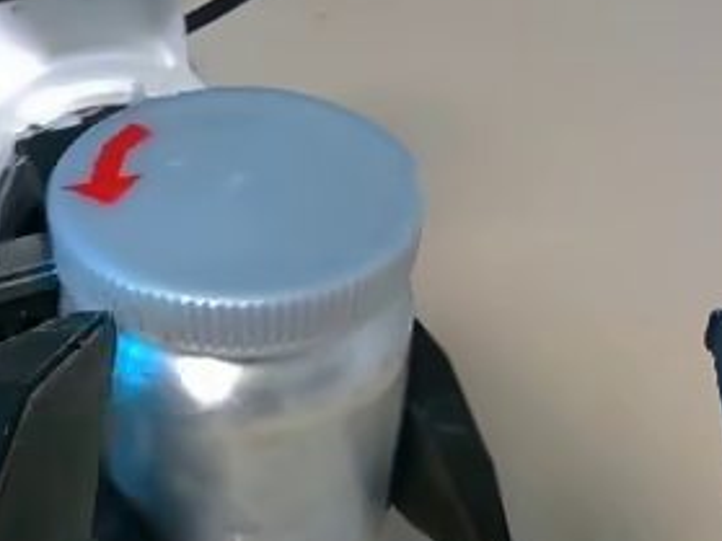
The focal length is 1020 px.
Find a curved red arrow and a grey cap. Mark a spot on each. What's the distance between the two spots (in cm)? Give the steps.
Curved red arrow: at (107, 185), depth ≈ 15.0 cm
Grey cap: at (239, 223), depth ≈ 14.3 cm
Difference in the image plane ≈ 2.1 cm
Depth difference = 15.0 - 14.3 = 0.7 cm
Distance = √(difference in the image plane² + depth difference²) = √(2.1² + 0.7²) = 2.2 cm
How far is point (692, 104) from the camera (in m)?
0.464
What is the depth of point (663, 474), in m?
0.310
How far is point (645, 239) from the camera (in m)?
0.392
